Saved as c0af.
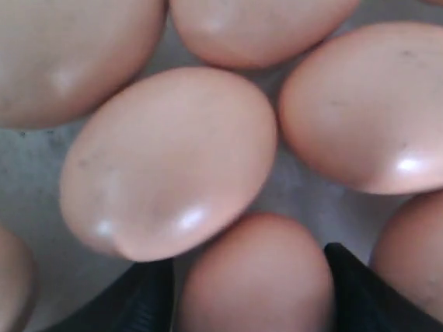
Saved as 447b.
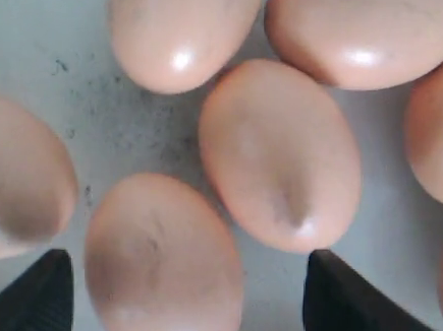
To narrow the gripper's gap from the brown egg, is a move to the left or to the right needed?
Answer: right
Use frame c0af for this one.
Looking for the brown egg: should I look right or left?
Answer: right
